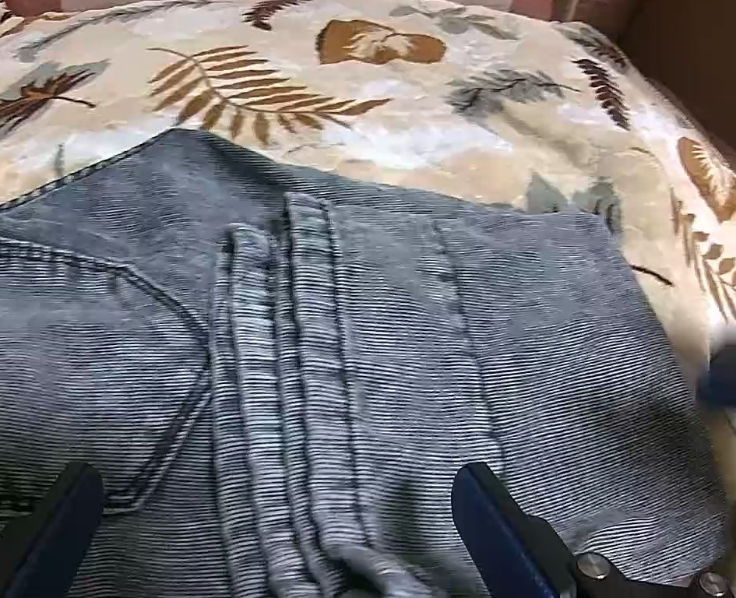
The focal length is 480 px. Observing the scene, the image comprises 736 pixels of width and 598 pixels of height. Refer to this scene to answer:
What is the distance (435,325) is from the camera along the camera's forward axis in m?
0.17

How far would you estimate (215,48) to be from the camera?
1.115ft

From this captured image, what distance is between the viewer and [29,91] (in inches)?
10.44

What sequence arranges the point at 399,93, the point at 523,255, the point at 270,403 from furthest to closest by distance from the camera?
the point at 399,93 → the point at 523,255 → the point at 270,403

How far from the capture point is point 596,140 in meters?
0.31

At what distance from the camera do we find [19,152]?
0.21m

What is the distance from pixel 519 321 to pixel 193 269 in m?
0.13

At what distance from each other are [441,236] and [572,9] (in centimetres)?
70.3

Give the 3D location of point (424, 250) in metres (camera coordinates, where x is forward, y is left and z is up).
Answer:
(0.192, -0.023, 0.020)

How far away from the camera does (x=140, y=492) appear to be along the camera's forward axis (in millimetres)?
112

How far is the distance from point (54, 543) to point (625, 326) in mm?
222

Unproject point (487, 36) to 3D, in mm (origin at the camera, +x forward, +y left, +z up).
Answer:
(482, -149, 300)

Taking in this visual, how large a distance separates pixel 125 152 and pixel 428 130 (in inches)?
7.12

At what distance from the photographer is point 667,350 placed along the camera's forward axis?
0.19 m

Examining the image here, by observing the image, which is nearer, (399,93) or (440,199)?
(440,199)

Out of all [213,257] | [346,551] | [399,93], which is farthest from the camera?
[399,93]

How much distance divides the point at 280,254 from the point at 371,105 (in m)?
0.18

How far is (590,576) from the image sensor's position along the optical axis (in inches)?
2.68

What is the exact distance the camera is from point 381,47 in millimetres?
391

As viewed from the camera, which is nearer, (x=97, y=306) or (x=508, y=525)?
(x=508, y=525)

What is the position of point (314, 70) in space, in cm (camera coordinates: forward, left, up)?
(33.4, 3.4, 17.4)

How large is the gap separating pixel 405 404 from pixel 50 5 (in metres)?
0.63

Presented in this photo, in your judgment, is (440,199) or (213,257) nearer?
(213,257)
